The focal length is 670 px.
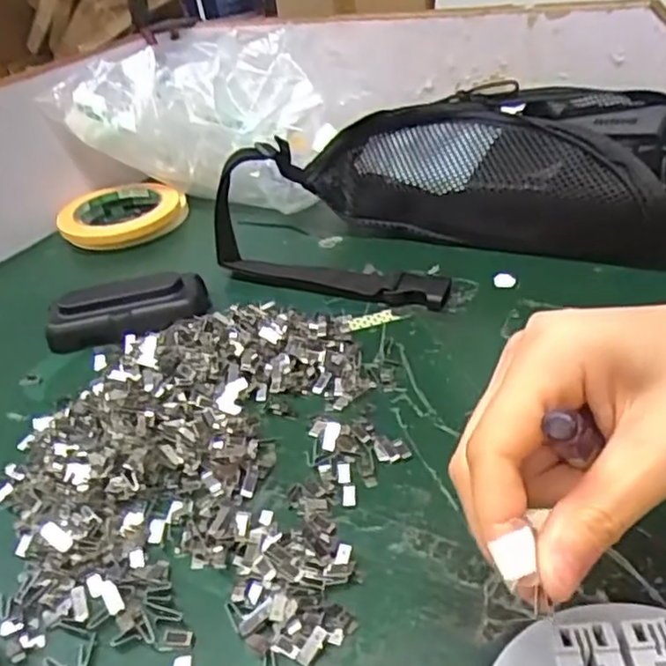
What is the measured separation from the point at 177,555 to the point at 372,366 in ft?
0.500

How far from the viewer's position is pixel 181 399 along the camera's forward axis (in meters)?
0.366

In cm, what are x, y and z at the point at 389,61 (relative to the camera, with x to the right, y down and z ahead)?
(4.9, -23.6, 58.2)

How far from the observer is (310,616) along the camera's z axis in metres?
0.261

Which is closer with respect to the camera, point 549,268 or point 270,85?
point 549,268

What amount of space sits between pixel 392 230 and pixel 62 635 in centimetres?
35.4

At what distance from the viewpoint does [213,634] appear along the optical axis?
26.1cm

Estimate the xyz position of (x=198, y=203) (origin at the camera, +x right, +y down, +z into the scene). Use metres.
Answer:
(-0.125, -0.120, 0.625)

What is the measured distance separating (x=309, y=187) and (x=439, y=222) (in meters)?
0.107

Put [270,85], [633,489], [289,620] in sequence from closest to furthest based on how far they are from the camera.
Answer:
[633,489]
[289,620]
[270,85]

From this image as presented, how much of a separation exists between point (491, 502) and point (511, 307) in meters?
0.245

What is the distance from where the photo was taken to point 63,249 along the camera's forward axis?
58.1 cm

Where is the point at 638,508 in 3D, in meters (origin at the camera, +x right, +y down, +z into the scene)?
(0.087, 0.050, 0.191)

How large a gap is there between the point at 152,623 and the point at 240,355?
6.43 inches

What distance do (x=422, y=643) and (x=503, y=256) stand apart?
296mm

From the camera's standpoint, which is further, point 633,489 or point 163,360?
point 163,360

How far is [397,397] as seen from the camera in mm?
367

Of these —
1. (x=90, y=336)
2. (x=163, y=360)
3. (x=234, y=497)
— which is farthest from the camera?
(x=90, y=336)

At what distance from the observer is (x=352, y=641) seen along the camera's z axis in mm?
254

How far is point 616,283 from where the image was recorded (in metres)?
0.442

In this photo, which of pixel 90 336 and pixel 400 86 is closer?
pixel 90 336

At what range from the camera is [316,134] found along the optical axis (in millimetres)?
596

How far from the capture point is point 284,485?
12.74 inches
